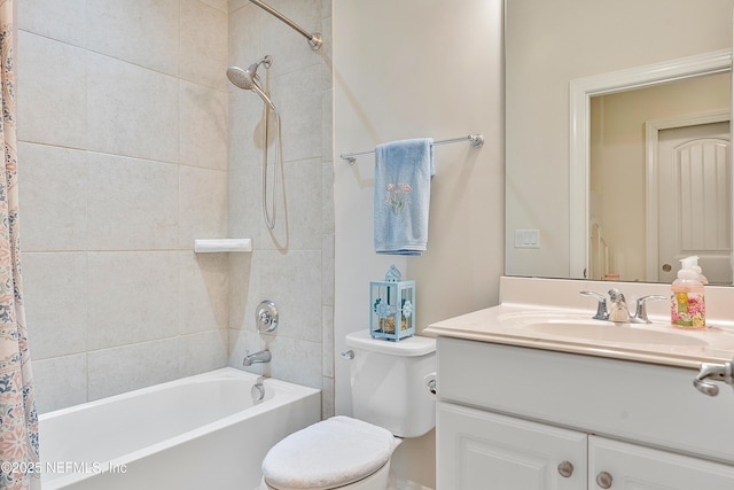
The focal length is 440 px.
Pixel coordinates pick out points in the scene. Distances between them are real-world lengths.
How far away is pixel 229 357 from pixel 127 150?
3.88 feet

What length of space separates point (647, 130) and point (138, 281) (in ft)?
6.93

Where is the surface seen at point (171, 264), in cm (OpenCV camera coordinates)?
(-97, 10, 216)

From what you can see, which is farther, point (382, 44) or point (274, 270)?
point (274, 270)

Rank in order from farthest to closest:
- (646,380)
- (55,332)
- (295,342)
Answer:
1. (295,342)
2. (55,332)
3. (646,380)

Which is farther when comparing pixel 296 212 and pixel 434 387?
pixel 296 212

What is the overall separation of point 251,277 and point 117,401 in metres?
0.81

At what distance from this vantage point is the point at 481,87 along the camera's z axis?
1584 mm

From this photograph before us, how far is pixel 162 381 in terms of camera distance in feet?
6.93

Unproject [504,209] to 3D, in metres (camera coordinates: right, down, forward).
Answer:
(0.49, -0.13, 1.55)

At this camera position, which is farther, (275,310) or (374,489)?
(275,310)

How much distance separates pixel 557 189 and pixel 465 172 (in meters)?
0.33

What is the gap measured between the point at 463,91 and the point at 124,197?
1.56 metres

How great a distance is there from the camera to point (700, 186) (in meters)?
1.25

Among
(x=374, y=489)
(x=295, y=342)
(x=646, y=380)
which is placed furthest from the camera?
(x=295, y=342)

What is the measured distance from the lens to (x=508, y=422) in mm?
1004

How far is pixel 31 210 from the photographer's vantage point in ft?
5.56

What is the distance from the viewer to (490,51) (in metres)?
1.57

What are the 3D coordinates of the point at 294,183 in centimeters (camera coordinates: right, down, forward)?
(-36, -30, 213)

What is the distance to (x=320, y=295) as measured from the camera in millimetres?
2035

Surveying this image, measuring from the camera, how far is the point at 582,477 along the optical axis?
36.2 inches

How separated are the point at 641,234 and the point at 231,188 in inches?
76.4

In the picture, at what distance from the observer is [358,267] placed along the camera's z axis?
191 cm
